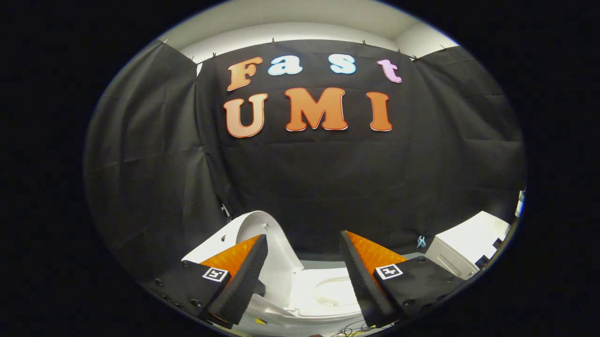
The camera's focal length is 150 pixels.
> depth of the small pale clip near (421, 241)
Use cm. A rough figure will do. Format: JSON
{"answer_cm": 99}
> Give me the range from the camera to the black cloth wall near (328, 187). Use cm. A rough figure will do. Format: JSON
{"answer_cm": 103}
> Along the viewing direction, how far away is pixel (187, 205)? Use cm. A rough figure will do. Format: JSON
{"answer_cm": 81}
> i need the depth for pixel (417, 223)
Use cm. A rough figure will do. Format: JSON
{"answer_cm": 101}
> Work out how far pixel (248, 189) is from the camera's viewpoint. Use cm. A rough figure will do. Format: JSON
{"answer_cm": 108}
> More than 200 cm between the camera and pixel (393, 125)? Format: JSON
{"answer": false}
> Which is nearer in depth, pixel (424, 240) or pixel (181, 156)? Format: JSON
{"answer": "pixel (181, 156)"}
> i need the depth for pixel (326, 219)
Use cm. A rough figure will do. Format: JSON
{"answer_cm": 108}
